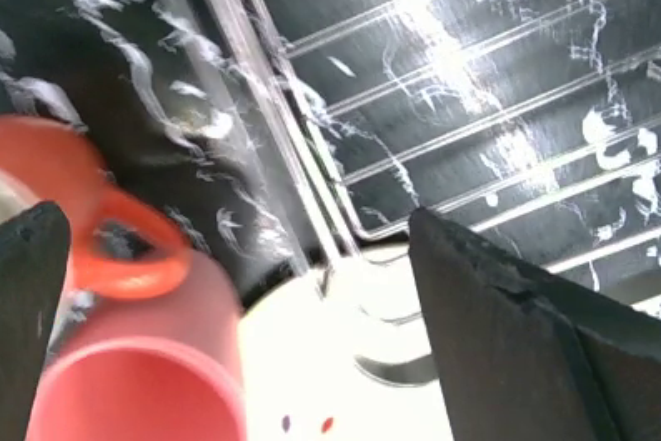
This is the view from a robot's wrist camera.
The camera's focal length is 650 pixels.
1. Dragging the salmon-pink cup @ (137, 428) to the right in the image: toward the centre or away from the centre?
toward the centre
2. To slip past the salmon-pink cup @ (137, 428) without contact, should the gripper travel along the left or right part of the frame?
right
